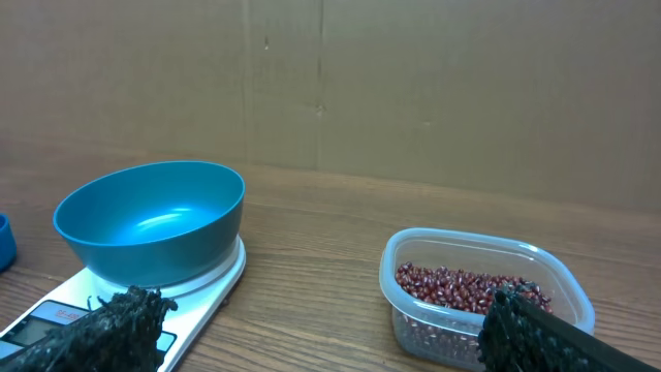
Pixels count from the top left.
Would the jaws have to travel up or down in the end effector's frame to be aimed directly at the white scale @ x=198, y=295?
It's down.

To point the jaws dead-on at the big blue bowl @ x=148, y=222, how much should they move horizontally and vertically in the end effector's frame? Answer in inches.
Shift 8.3 inches left and 5.1 inches down.

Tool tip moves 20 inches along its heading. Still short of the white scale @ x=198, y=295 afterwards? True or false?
False

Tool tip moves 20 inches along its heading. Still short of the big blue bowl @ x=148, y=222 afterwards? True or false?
False

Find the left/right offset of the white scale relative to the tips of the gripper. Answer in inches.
Around 4.8 inches left.

